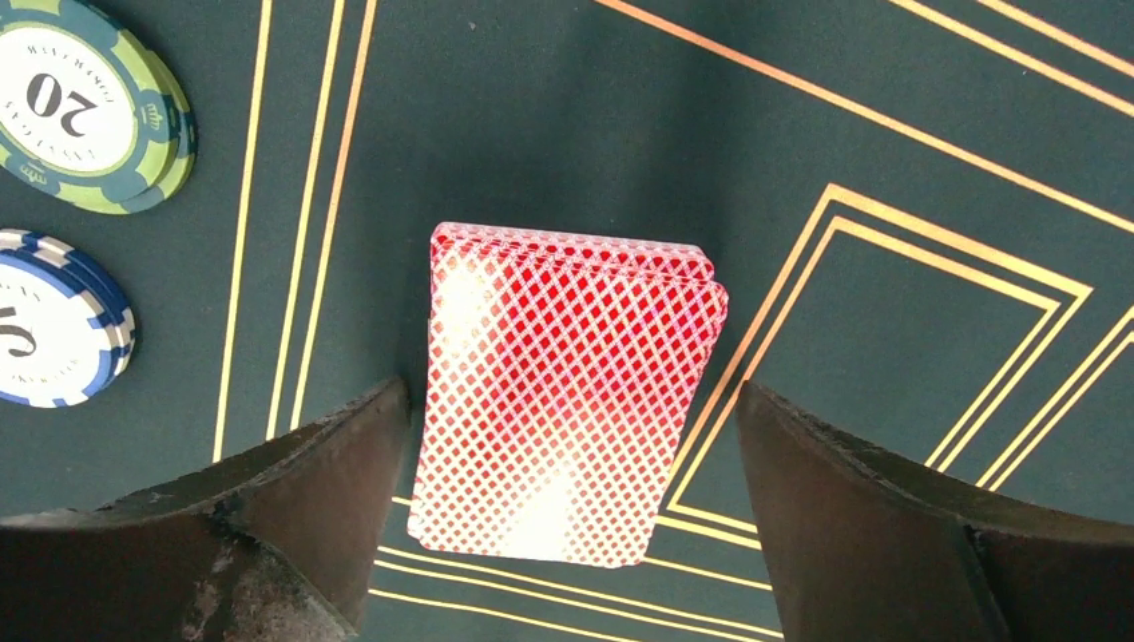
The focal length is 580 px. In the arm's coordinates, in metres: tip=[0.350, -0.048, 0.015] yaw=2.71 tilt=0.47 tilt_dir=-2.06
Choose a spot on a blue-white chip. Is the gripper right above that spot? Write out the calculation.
Blue-white chip: at (54, 335)
Where the gripper would land: (571, 393)
Gap right in the picture ≈ -0.118 m
Gap up in the picture ≈ 0.020 m
Picture right, in the arm's axes = (cos(yaw), sin(yaw)) = (cos(2.71), sin(2.71)) = (-0.908, 0.418)
Picture up, in the arm's axes = (-sin(yaw), cos(yaw)) = (-0.418, -0.908)
Move = gap right * picture right + gap up * picture up = -0.118 * (-0.908, 0.418) + 0.020 * (-0.418, -0.908) = (0.099, -0.067) m
Goal = tip + move = (0.350, -0.048) + (0.099, -0.067) = (0.449, -0.115) m
Length of the move = sqrt(0.099^2 + (-0.067)^2) = 0.120 m
Lined up (within 0.02 m)? 0.120 >= 0.02, so no
